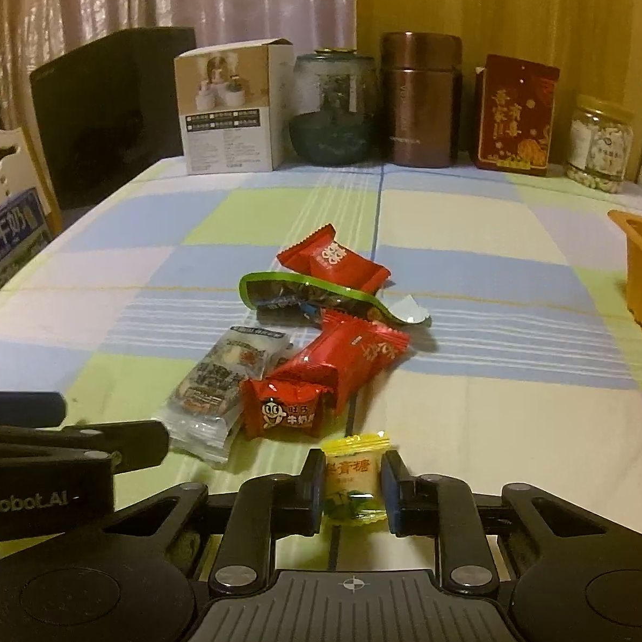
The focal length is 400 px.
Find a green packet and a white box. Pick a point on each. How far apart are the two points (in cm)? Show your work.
Green packet: at (266, 291), depth: about 23.4 cm
White box: at (233, 89), depth: about 40.9 cm
Offset across the image: about 32.1 cm
Depth offset = 40.9 - 23.4 = 17.5 cm
Total distance = sqrt(offset across the image^2 + depth offset^2) = sqrt(32.1^2 + 17.5^2) = 36.6 cm
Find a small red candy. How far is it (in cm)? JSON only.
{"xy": [319, 257], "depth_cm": 26.5}
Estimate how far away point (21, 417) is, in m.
0.147
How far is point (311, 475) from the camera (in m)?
0.109
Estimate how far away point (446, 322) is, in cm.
24.8
